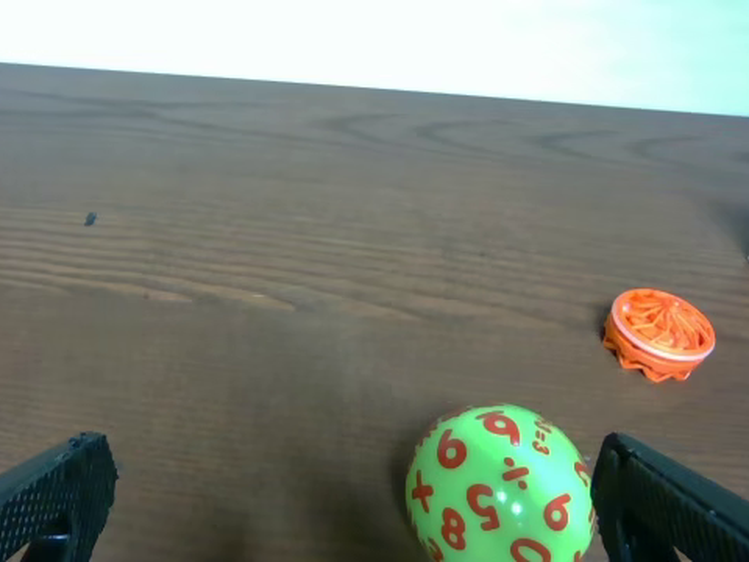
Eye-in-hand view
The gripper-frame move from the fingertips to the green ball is 0.049 meters right, 0.052 meters down and 0.044 meters forward.
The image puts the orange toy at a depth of 0.266 meters.
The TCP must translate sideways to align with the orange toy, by 0.166 meters right.
